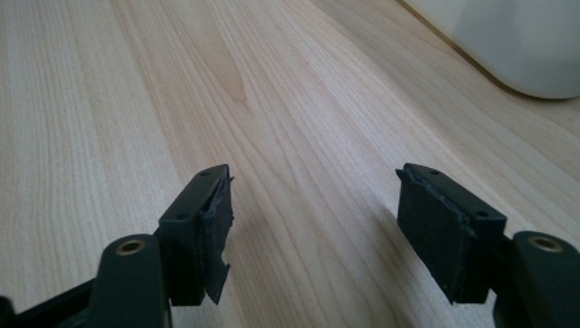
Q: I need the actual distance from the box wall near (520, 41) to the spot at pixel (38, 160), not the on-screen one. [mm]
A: 210
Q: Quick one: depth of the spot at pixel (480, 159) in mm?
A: 118
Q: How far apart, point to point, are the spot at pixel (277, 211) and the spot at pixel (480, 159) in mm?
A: 84
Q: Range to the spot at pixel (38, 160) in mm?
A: 128
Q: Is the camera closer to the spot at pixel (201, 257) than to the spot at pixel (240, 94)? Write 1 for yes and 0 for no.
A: 1
